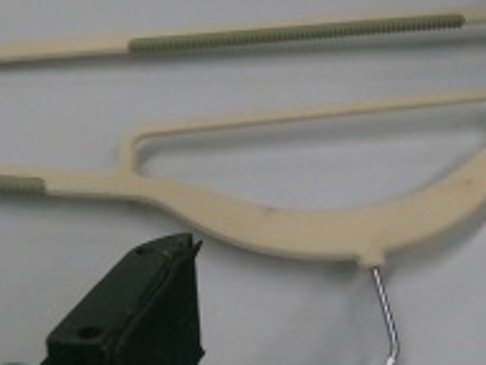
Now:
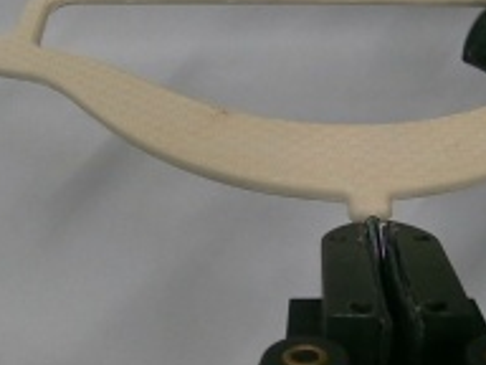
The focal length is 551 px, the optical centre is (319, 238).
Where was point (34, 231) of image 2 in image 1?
[140, 225]
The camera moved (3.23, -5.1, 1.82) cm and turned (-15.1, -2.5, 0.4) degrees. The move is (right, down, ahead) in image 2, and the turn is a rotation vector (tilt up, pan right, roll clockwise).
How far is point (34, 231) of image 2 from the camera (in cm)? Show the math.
Match in image 1: (140, 225)
Lens distortion: small
Without the rotation = (140, 225) rotated by (15.1, 2.5, -0.4) degrees = (159, 78)
Disparity in y = 78 - 231 = -153 px
Pixels from centre = 78 - 238 = -160 px
Depth = (focal length * move down - pixels from centre * move ahead) / disparity = (551 * (-5.1) - (-160) * 1.82) / (-153) = (-2810.1 - (-291.2)) / (-153) = -2518.9 / (-153) = 16.5 cm
